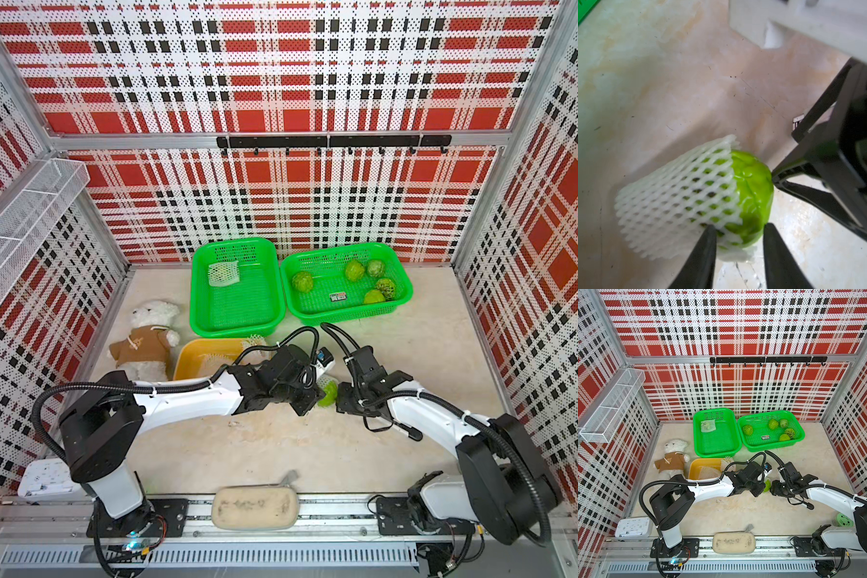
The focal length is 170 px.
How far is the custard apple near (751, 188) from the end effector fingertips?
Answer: approx. 2.7 cm
